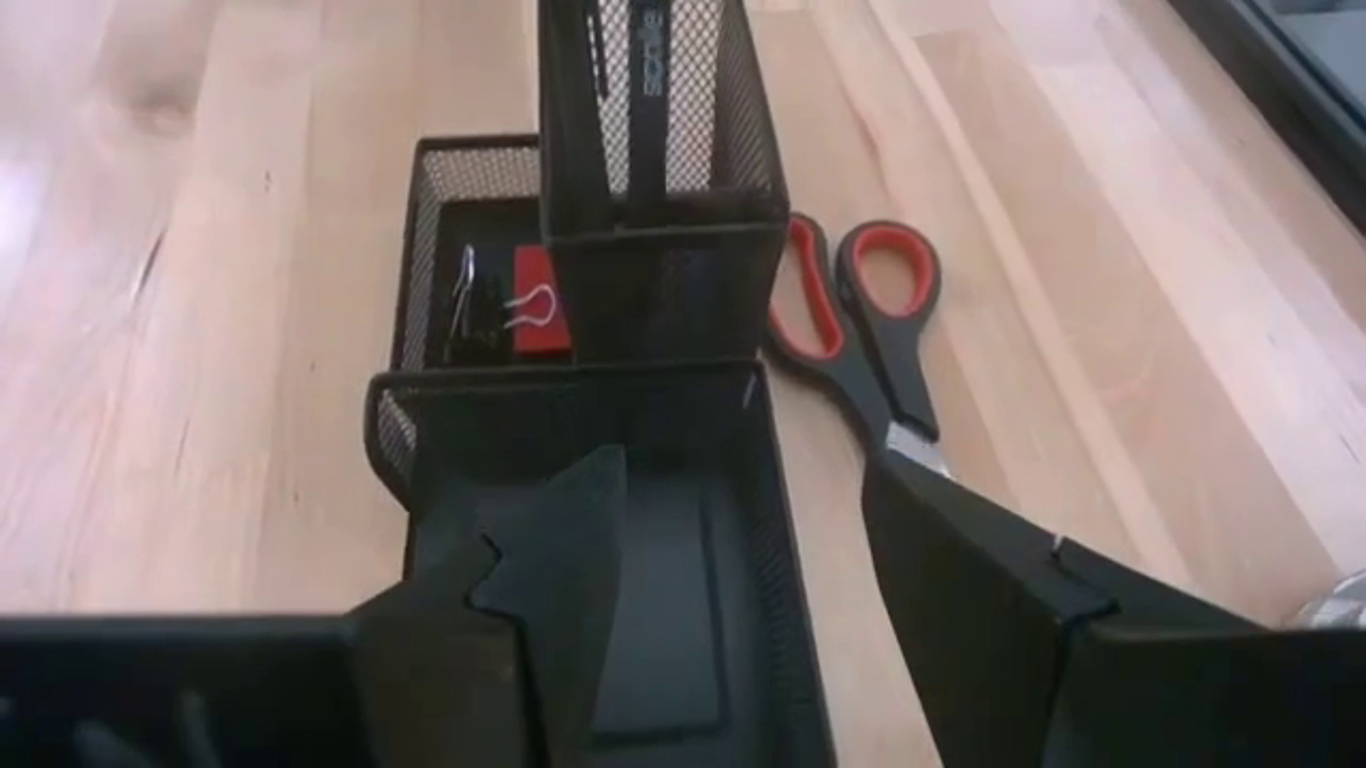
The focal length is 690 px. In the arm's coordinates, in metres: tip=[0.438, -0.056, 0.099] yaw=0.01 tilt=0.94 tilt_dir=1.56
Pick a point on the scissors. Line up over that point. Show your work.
Scissors: at (861, 365)
Spot straight below the gripper: (705, 645)
Offset right in the picture ≈ 0.053 m
Offset up in the picture ≈ 0.089 m
Picture right, in the arm's axes = (cos(yaw), sin(yaw)) = (cos(0.01), sin(0.01)) = (1.000, 0.010)
Picture up, in the arm's axes = (-sin(yaw), cos(yaw)) = (-0.010, 1.000)
Move = offset right × picture right + offset up × picture up = 0.053 × (1.000, 0.010) + 0.089 × (-0.010, 1.000) = (0.052, 0.090) m
Target = tip + move = (0.438, -0.056) + (0.052, 0.090) = (0.490, 0.034) m
Distance to move = √(0.052² + 0.090²) = 0.104 m
Lined up to begin with (within 0.02 m)? 0.104 ≥ 0.02, so no
